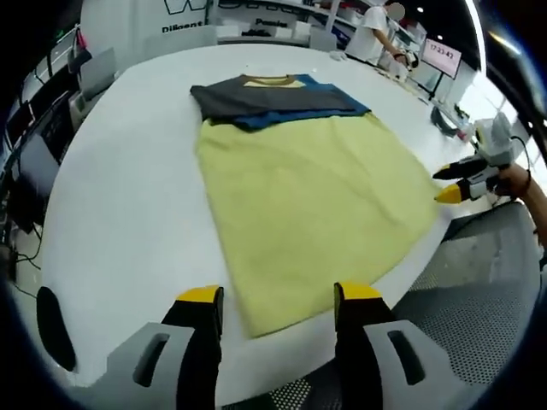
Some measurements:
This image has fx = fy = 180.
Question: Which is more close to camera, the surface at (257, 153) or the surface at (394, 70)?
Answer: surface at (257, 153)

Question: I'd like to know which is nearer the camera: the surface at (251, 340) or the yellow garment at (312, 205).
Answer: surface at (251, 340)

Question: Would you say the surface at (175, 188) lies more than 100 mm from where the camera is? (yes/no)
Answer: Yes

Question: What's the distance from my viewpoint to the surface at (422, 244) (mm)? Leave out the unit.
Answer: 169

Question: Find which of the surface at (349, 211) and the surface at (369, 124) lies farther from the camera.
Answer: surface at (369, 124)

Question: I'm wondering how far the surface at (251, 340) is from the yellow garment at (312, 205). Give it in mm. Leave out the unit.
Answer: 130

